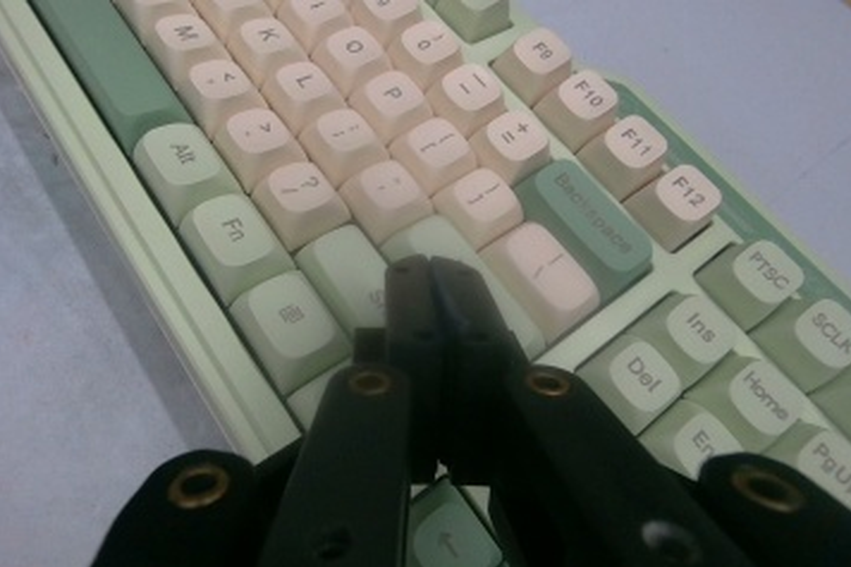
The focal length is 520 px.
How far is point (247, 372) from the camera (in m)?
0.106
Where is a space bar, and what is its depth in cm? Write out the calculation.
Pixel: (118, 75)
Opposite edges: (79, 80), (137, 43)
Size in pixels = √((137 − 79)² + (80 − 43)²) = 69 px
Real size ≈ 1.7 cm
Distance = focal length × real size ÷ size in pixels = 520 × 1.7 ÷ 69 = 12.8 cm
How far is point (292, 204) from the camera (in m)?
0.117
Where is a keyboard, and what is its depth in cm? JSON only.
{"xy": [307, 139], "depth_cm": 13.0}
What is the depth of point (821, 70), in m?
0.252
